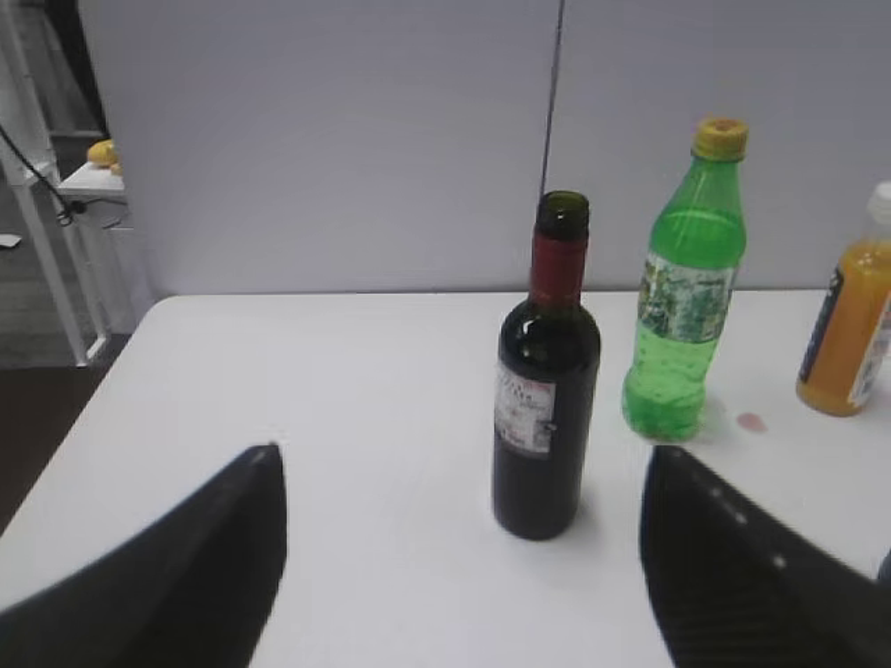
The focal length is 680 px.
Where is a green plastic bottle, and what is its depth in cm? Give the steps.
Position in the image: (682, 287)
Endpoints: (646, 438), (730, 119)
Apparent span = sqrt((730 - 646)**2 + (438 - 119)**2) = 330 px
Real span ~ 24.0 cm
Depth = focal length * real span / apparent span = 680 * 24.0 / 330 = 49.5 cm
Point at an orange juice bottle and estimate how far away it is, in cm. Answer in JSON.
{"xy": [849, 327], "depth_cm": 52.7}
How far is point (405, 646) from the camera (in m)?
0.382
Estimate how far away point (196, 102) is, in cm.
61.8
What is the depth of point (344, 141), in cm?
64.5
